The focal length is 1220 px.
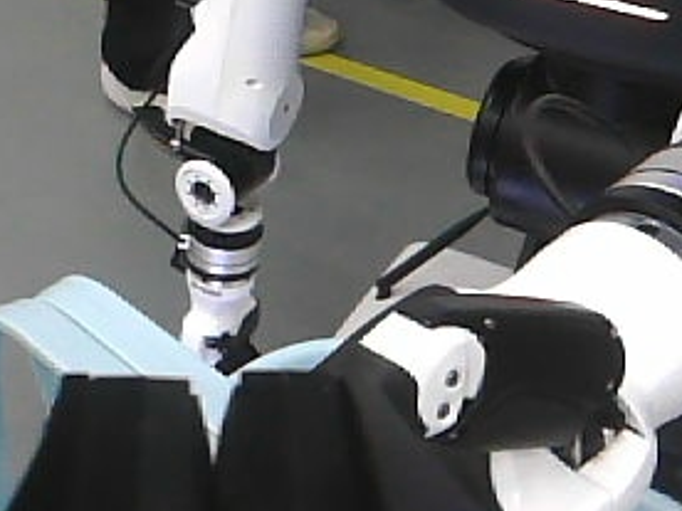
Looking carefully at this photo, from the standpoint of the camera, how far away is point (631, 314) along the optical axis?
0.326 metres

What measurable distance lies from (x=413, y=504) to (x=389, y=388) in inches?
6.80

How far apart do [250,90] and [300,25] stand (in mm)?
56

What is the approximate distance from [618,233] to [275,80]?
0.511m

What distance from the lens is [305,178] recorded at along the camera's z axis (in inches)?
71.24

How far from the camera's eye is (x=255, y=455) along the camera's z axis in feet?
0.334

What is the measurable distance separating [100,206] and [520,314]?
1.498 metres

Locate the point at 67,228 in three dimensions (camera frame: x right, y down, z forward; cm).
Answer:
(-38.1, -3.7, 168.1)

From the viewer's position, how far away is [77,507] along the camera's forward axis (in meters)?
0.093

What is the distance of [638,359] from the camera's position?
1.056 feet

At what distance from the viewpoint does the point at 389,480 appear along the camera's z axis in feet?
0.320

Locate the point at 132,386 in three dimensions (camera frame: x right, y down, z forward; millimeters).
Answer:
(-19, 12, 110)

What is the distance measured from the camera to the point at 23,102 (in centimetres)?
191.8

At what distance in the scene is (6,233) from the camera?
166.2 centimetres

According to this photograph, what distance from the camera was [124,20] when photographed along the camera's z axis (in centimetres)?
174.7

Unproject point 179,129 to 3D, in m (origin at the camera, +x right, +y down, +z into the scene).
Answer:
(-0.117, -0.091, 0.876)
